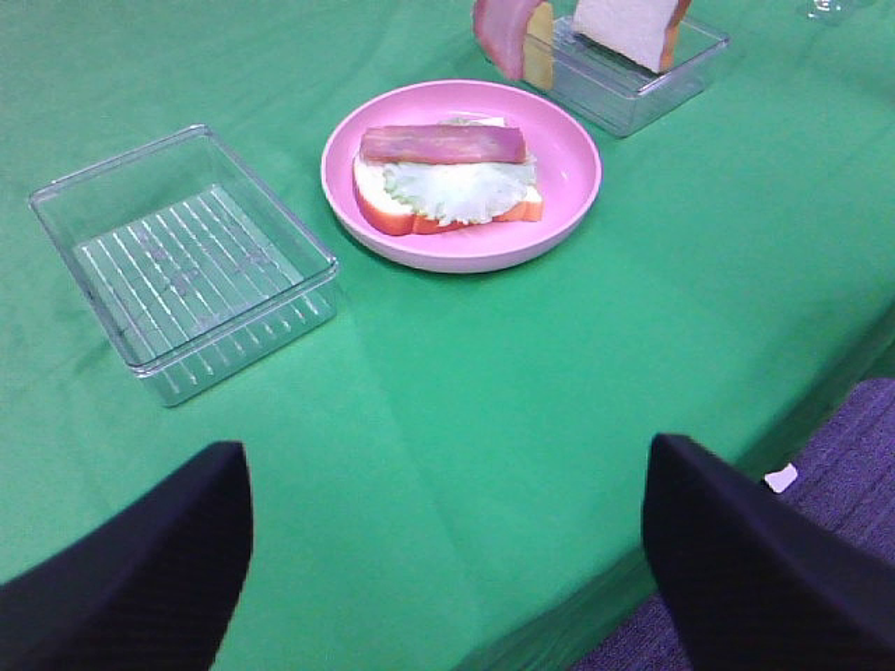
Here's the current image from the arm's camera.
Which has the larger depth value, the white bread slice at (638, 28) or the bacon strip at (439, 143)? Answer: the white bread slice
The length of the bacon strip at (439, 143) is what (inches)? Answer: 5.0 in
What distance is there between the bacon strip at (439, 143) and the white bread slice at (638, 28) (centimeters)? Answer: 24.5 cm
